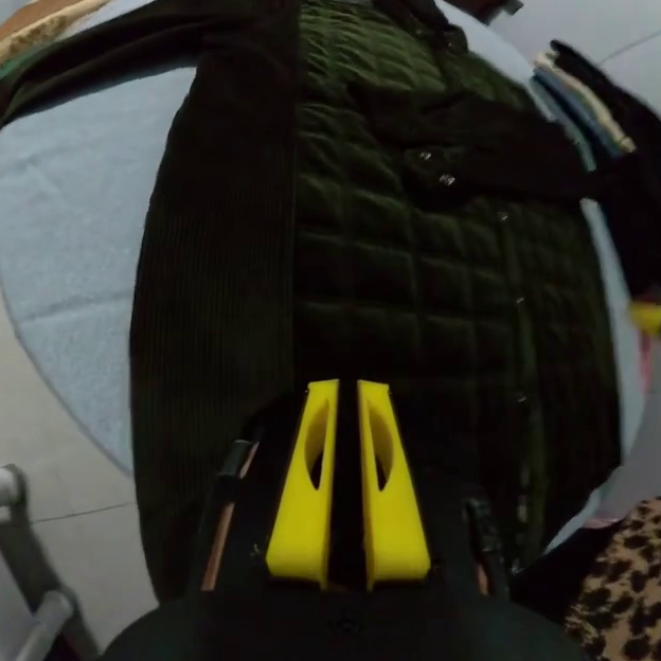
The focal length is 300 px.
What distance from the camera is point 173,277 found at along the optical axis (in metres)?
0.145

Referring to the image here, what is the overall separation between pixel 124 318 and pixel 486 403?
25.1 centimetres

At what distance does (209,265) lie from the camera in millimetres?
154

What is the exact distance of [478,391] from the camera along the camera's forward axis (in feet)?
0.671

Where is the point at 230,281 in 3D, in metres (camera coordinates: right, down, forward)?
(-0.054, -0.028, 0.157)

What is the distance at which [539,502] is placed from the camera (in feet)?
0.697

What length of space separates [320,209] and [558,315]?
274 millimetres

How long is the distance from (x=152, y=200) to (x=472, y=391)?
245 millimetres

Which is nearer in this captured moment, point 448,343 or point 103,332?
point 103,332

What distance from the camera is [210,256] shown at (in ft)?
0.508

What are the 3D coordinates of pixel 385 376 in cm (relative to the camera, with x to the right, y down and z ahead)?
(3.4, 2.8, 18.2)

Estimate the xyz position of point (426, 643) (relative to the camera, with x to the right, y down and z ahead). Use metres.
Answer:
(0.017, 0.053, 0.031)

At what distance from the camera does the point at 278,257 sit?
172mm

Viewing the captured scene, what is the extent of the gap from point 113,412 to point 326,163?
208 mm

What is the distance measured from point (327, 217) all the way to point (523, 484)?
0.271m

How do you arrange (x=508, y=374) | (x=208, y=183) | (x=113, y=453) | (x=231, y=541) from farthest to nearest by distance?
1. (x=508, y=374)
2. (x=208, y=183)
3. (x=113, y=453)
4. (x=231, y=541)

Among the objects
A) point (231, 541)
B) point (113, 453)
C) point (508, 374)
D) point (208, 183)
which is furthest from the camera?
point (508, 374)

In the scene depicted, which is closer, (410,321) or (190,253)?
(190,253)

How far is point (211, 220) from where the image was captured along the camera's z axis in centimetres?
15.9

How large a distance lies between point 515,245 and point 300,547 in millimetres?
310

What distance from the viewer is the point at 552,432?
23.7cm

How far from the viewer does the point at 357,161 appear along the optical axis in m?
0.212

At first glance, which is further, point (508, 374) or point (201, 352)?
point (508, 374)
